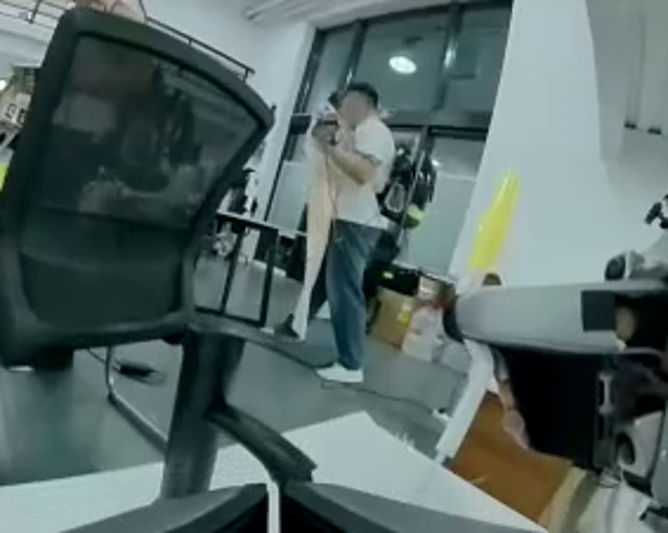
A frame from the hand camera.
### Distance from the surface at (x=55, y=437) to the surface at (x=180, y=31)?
Roughly 6.64 m.

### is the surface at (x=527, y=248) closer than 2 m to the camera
nope

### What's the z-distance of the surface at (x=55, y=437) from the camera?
About 0.76 m from the camera.

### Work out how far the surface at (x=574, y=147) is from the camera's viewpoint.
3.31 m or so.

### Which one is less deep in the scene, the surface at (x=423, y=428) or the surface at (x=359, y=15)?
The surface at (x=423, y=428) sits closer.

